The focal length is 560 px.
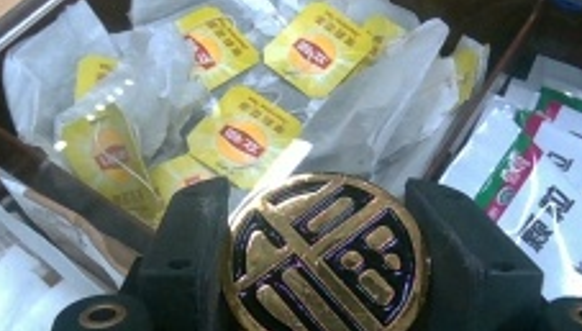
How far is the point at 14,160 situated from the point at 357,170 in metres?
0.093

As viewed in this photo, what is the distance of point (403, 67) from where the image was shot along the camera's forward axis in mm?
165

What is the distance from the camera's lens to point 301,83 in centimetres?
18.9

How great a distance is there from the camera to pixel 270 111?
0.593 feet

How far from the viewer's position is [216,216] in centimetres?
9.1

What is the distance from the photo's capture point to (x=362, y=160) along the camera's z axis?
0.500 ft

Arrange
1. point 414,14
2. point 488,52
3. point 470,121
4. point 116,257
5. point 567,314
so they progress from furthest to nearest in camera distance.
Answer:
point 414,14 → point 488,52 → point 470,121 → point 116,257 → point 567,314

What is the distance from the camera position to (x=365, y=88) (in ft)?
0.548

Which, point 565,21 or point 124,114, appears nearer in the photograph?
point 124,114

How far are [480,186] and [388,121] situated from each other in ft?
0.104

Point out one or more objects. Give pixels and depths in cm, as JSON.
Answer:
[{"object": "round gold knob", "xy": [324, 270], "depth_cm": 8.3}]

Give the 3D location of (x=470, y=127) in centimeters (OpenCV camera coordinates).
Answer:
(4.8, -1.0, 15.4)

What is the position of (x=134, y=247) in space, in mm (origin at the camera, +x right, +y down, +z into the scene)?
(-38, 20, 134)

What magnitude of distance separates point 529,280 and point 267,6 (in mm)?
156

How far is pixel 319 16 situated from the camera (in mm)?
199

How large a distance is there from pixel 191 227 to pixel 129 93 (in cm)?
7.6

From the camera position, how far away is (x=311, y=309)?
0.261 feet
